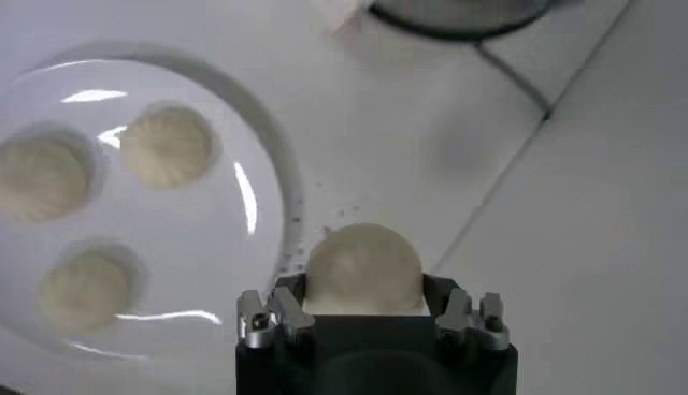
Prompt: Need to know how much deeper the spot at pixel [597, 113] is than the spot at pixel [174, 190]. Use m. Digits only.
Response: 0.095

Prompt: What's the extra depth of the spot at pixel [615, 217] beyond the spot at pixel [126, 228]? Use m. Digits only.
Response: 0.162

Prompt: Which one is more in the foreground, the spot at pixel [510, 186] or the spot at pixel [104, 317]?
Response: spot at pixel [104, 317]

